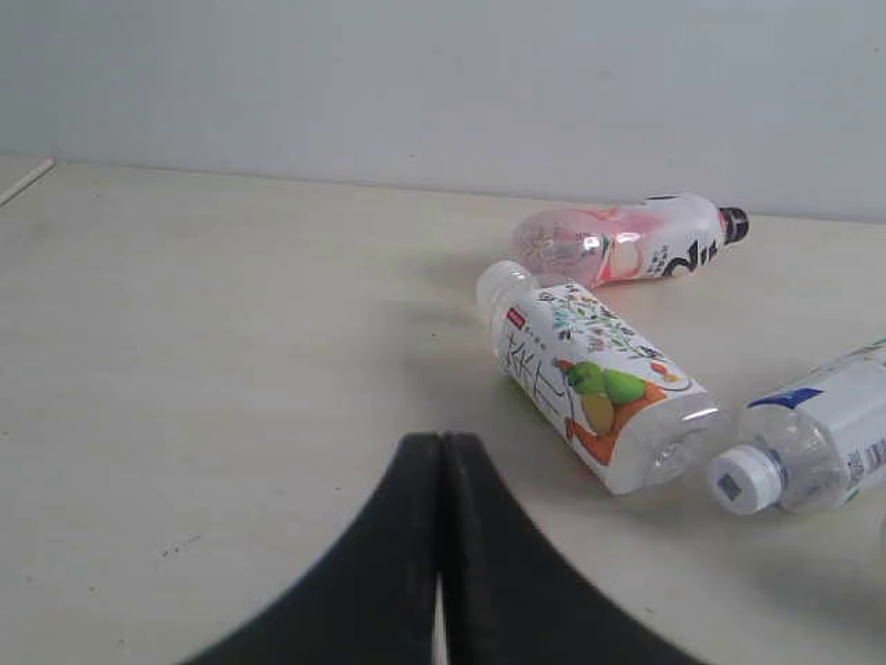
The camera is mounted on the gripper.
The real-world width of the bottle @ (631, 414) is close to 6.7cm.
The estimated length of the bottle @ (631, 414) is 17.9cm.
